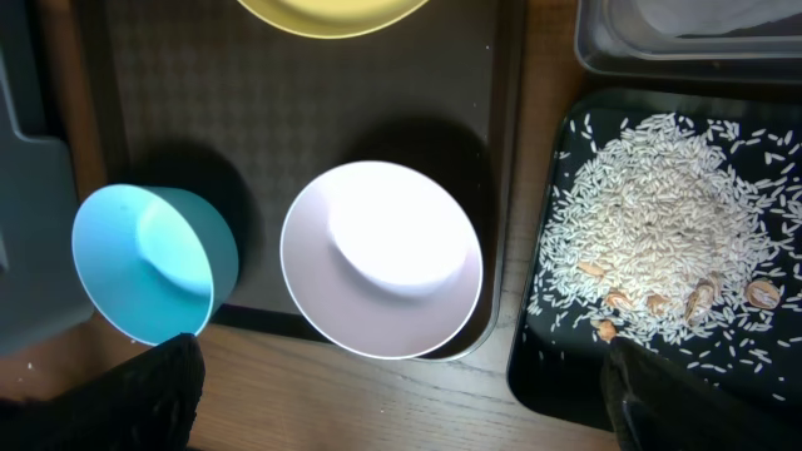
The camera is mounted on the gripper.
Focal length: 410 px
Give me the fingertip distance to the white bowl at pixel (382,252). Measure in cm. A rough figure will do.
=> 18 cm
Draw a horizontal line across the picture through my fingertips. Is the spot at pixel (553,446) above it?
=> no
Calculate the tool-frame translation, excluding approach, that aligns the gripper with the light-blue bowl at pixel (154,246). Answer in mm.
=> 199 mm left, 82 mm down
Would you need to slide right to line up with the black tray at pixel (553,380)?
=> yes
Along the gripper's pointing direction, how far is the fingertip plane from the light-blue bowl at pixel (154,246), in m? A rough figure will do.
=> 0.22 m
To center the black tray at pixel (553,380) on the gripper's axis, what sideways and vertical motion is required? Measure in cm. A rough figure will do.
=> 10 cm right, 13 cm down
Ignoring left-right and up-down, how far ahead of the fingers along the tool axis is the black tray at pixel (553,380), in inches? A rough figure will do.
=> 5 in
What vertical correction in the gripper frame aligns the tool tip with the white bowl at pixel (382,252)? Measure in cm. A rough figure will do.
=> 6 cm down
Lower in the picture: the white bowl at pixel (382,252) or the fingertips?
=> the fingertips
